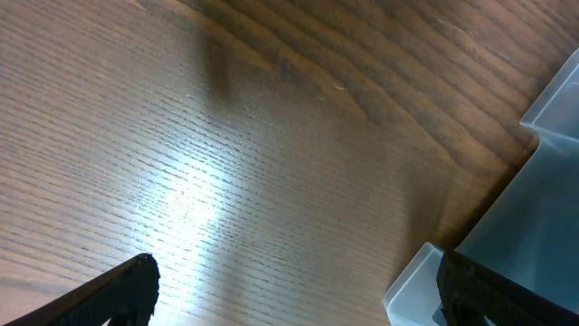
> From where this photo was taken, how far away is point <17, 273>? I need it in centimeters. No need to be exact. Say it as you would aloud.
Eighteen centimetres
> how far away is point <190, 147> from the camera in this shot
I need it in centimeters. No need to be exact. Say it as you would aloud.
Seventeen centimetres
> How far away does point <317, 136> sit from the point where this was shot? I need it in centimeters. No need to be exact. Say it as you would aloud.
Eighteen centimetres
